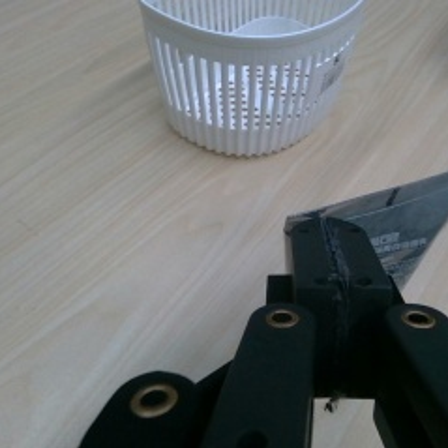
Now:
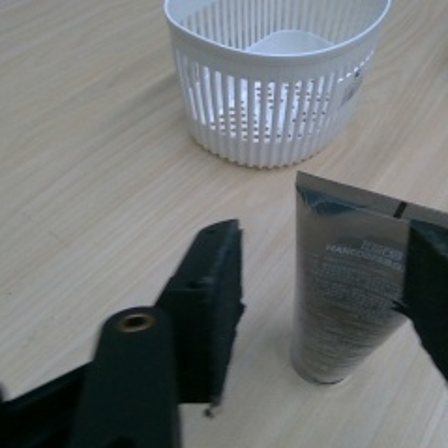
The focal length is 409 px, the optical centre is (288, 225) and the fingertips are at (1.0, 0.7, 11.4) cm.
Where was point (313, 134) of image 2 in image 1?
[293, 121]
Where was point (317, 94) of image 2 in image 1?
[294, 80]
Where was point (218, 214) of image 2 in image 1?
[193, 203]
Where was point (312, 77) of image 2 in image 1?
[288, 61]
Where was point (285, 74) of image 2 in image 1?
[259, 56]
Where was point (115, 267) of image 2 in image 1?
[85, 256]
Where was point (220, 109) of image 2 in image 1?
[195, 95]
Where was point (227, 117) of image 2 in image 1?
[203, 103]
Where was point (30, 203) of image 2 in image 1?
out of view
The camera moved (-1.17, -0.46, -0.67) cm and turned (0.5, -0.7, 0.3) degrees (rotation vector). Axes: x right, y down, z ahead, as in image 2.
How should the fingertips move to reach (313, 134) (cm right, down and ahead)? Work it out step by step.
Match in image 1: (293, 121)
Lens distortion: small
With the camera's turn undone = (293, 121) rotated by (-0.5, 0.7, -0.3) degrees = (297, 125)
Parallax in x = 297 − 313 = -16 px
Pixels from centre = 297 − 288 = 9 px
Depth = (focal length × move right − pixels from centre × move ahead) ÷ parallax = (409 × (-1.17) − 9 × (-0.67)) ÷ (-16) = (-478.53 − (-6.03)) ÷ (-16) = -472.5 ÷ (-16) = 29.5 cm
Right of the camera = (x − centre x) × depth ÷ focal length = (313 − 288) × 29.5 ÷ 409 = 1.8 cm
Down from the camera = (y − centre y) × depth ÷ focal length = (134 − 225) × 29.5 ÷ 409 = -6.6 cm
From the fingertips = (right, down, depth) − fingertips = (1.8, -6.6, 29.5) − (1.0, 0.7, 11.4) = (0.8, -7.3, 18.1) cm
Is that point where the fingertips would close? no
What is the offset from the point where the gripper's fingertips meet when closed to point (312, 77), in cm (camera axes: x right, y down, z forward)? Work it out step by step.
Match in image 1: (288, 61)
Lens distortion: small
With the camera's turn undone = (288, 61) rotated by (-0.5, 0.7, -0.3) degrees = (292, 65)
Parallax in x = 292 − 312 = -20 px
Pixels from centre = 292 − 288 = 4 px
Depth = (focal length × move right − pixels from centre × move ahead) ÷ parallax = (409 × (-1.17) − 4 × (-0.67)) ÷ (-20) = (-478.53 − (-2.68)) ÷ (-20) = -475.85 ÷ (-20) = 23.8 cm
Right of the camera = (x − centre x) × depth ÷ focal length = (312 − 288) × 23.8 ÷ 409 = 1.4 cm
Down from the camera = (y − centre y) × depth ÷ focal length = (77 − 225) × 23.8 ÷ 409 = -8.6 cm
From the fingertips = (right, down, depth) − fingertips = (1.4, -8.6, 23.8) − (1.0, 0.7, 11.4) = (0.4, -9.3, 12.4) cm
Is that point where the fingertips would close? no
